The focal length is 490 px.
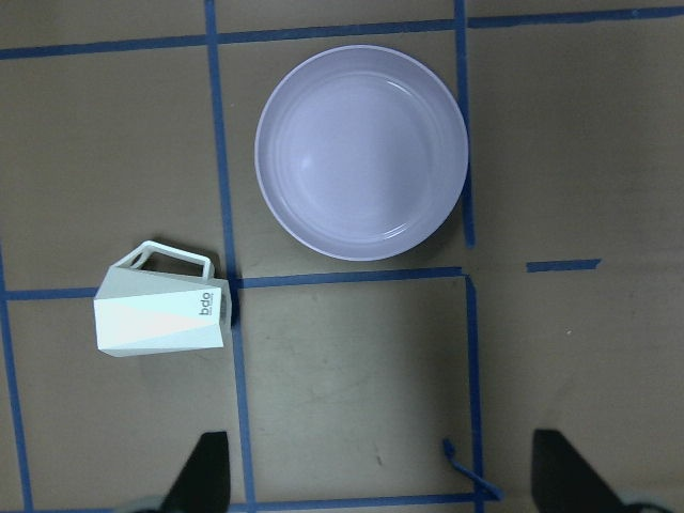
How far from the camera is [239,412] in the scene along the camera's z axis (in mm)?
513

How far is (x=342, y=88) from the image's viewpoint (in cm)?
47.1

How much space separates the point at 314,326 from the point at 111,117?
28.8 centimetres

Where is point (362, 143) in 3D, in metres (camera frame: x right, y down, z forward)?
(0.016, -0.109, 0.479)

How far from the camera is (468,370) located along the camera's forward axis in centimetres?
50.5

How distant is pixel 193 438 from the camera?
1.694ft

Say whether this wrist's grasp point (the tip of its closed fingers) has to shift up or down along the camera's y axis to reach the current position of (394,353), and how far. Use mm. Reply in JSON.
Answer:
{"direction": "down", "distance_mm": 41}

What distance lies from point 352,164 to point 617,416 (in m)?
0.374

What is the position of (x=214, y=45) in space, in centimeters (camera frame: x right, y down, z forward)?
(-12.8, -20.3, 47.7)

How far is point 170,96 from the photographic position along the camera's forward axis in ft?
1.582

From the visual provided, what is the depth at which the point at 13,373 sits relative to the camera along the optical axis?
51.2cm

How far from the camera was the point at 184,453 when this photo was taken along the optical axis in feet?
1.700

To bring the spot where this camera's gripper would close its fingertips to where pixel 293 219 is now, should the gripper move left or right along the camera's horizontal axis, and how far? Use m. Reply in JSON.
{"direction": "left", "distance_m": 0.063}

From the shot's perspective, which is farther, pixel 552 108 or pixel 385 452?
pixel 385 452

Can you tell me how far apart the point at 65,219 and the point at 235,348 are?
0.702 ft

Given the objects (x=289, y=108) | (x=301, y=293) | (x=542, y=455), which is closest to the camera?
(x=542, y=455)

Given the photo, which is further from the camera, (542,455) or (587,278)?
(587,278)

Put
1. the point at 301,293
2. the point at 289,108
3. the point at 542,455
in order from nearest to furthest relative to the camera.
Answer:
the point at 542,455 < the point at 289,108 < the point at 301,293

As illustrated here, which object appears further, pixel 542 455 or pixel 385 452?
pixel 385 452

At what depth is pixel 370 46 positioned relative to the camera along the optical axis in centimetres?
45.0

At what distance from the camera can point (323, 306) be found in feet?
1.641

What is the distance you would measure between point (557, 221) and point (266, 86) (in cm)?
31.5

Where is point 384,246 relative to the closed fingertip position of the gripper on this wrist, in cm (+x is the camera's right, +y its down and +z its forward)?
(2.5, -6.8, 31.8)

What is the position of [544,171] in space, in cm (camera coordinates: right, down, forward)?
(19.4, -8.3, 48.4)

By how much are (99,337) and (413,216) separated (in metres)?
0.305

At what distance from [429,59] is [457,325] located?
26.3 cm

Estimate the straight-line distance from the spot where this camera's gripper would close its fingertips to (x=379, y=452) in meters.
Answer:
0.384
